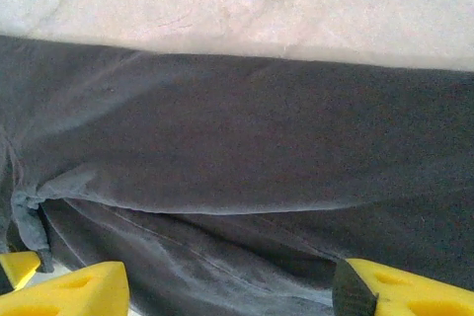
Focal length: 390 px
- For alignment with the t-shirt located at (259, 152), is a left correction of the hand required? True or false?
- false
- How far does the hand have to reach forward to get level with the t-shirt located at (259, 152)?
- 5.6 inches along the approach axis.
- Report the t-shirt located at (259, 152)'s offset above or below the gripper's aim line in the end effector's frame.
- Shift 1.7 inches down.
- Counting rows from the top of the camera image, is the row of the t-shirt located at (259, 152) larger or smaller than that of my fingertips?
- The row number is smaller for the t-shirt located at (259, 152).
